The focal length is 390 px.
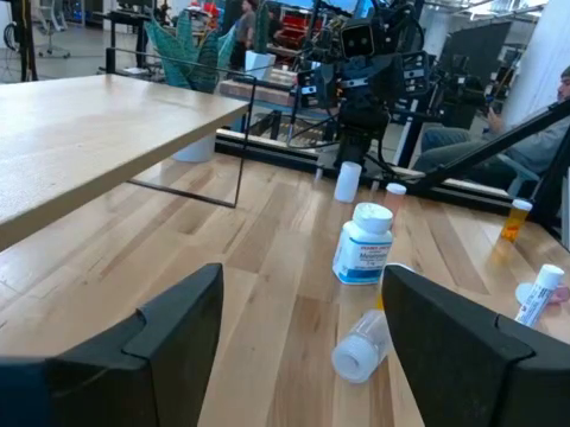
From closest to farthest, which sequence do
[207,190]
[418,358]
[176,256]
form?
[418,358], [176,256], [207,190]

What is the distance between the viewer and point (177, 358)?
67 mm

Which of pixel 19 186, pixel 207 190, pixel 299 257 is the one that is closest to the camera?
pixel 19 186

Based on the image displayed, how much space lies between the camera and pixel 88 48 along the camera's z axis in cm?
430.1

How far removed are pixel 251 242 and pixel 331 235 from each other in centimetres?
11.9

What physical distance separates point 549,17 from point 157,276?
3.926m

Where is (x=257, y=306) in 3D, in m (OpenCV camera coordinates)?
(-0.026, 0.088, 0.361)

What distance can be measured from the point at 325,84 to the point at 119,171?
17.16 inches

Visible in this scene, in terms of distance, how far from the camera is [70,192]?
0.181m

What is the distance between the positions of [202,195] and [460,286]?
36.4 cm

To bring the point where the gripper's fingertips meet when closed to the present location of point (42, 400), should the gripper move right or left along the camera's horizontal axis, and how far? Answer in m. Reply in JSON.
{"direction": "left", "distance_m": 0.029}

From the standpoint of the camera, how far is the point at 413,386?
89 millimetres

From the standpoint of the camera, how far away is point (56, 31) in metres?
4.264

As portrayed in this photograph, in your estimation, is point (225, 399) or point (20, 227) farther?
point (225, 399)

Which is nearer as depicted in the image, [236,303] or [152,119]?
[152,119]

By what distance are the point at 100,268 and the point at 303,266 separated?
213mm

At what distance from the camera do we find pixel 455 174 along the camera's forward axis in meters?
0.721

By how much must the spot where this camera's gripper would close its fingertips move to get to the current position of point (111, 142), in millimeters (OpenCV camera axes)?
(-124, -67, 144)

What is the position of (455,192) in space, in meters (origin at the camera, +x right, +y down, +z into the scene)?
(0.322, -0.039, 0.735)

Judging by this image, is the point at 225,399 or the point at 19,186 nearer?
the point at 19,186

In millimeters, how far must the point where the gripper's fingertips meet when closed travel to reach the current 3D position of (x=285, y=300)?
275

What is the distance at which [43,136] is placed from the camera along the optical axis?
0.242 meters

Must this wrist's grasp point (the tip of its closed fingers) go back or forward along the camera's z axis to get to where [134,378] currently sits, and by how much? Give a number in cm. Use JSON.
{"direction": "back", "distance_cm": 5.9}

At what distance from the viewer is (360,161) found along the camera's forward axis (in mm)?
727

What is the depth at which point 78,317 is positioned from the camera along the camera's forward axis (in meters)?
0.305

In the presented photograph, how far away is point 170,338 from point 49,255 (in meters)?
0.372

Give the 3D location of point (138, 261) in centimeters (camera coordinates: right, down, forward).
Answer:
(-15.0, 4.9, 38.9)
